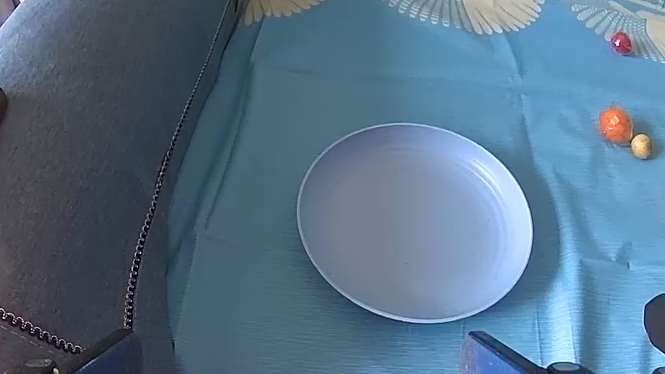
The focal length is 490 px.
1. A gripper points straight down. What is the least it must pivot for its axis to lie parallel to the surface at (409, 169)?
about 85°
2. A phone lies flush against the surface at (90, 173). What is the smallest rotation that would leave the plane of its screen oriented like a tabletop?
about 63°
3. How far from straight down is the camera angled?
about 37°
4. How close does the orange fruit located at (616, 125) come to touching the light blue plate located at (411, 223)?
about 6 in
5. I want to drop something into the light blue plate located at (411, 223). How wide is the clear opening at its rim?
about 7 in
